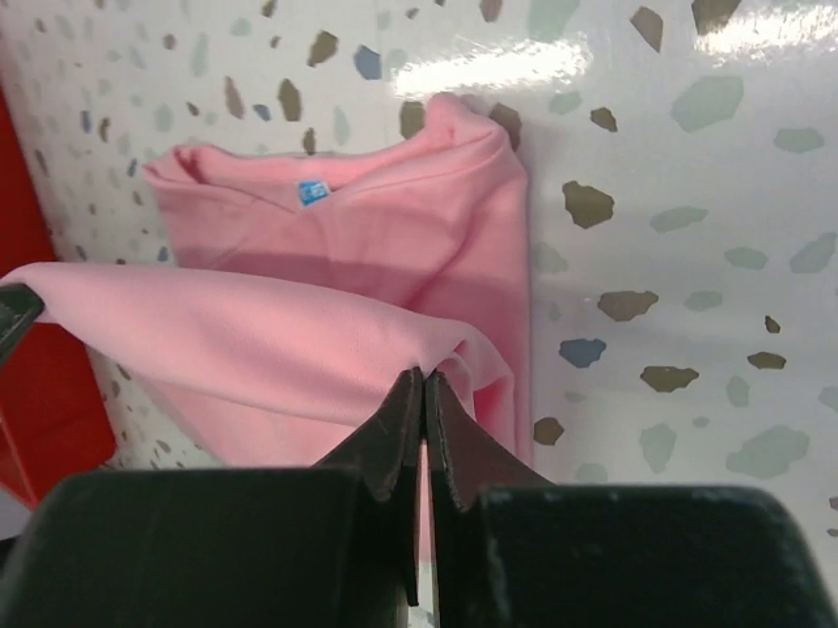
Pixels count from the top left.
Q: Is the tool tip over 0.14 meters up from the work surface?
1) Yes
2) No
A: 2)
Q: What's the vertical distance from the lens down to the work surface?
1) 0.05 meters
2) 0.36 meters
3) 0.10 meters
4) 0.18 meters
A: 4)
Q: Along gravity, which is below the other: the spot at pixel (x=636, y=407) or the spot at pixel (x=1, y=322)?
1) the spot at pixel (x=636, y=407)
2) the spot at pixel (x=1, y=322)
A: 1)
